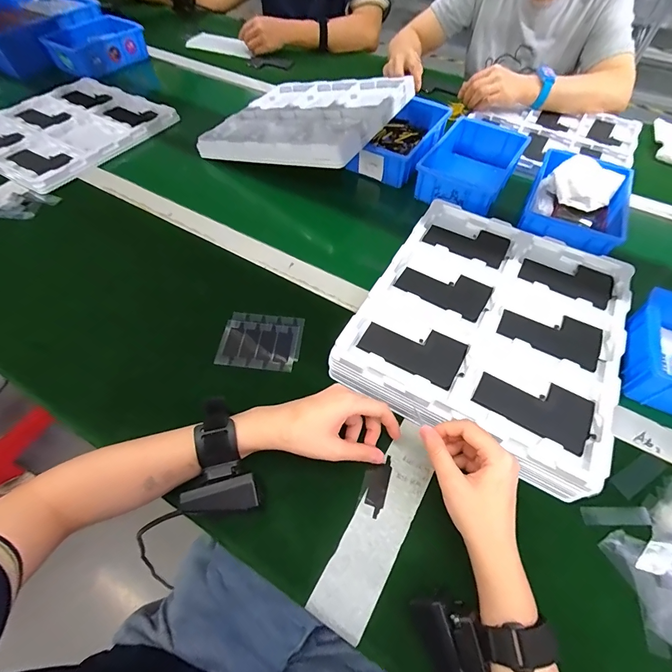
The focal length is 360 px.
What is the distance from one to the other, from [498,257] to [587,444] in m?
0.248

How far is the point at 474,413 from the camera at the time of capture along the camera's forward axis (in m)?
0.346

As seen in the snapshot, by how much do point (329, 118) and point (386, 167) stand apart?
5.23 inches

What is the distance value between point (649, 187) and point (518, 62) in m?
0.478

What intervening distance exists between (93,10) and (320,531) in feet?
4.643

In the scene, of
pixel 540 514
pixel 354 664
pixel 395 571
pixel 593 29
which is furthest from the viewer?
pixel 593 29

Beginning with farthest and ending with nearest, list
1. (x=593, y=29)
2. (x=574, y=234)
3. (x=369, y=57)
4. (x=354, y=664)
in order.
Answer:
(x=369, y=57), (x=593, y=29), (x=574, y=234), (x=354, y=664)

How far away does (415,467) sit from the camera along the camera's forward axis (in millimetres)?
367

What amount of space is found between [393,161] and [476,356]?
384 mm

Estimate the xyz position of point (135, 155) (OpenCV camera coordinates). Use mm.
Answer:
(-401, -362, 712)

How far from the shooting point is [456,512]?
0.289 meters

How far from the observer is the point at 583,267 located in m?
0.466

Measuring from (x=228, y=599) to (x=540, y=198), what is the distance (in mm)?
707

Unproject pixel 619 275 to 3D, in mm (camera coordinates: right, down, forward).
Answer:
(362, -77, 455)

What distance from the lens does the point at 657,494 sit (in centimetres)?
35.7

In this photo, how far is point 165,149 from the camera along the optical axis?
68.9 cm

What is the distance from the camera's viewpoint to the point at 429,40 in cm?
93.0

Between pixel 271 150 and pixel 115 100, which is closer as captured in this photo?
pixel 271 150

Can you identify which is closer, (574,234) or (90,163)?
(574,234)

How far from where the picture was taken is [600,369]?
379 millimetres

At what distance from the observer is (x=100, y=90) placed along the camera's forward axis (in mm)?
844

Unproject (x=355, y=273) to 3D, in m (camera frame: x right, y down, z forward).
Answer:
(0.041, -0.130, 0.734)

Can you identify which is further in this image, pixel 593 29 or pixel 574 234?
pixel 593 29
